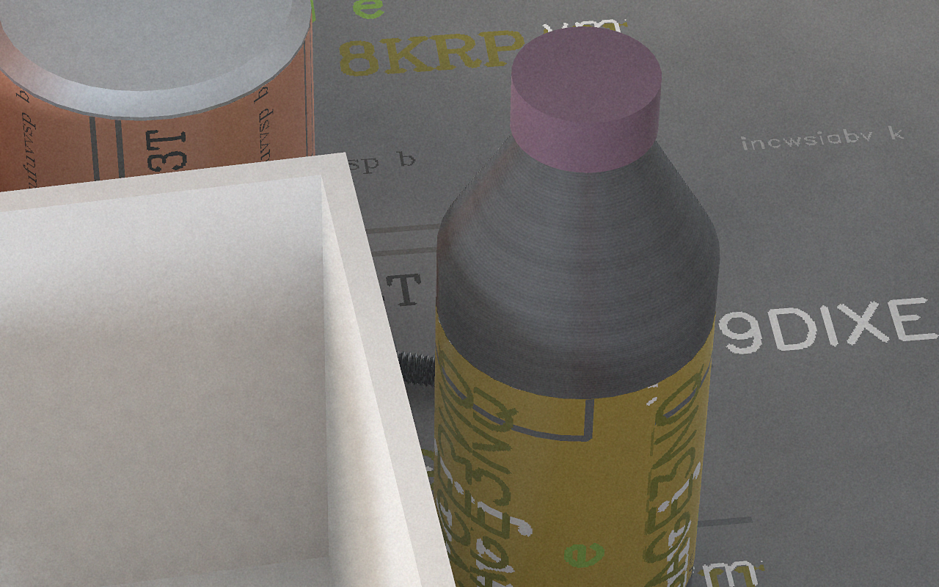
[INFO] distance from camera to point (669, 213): 28 inches
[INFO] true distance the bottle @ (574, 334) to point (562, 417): 1 inch
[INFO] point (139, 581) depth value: 31 inches
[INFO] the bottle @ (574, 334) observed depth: 28 inches
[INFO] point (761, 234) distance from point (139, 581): 8 inches
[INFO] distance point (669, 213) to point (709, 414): 6 inches
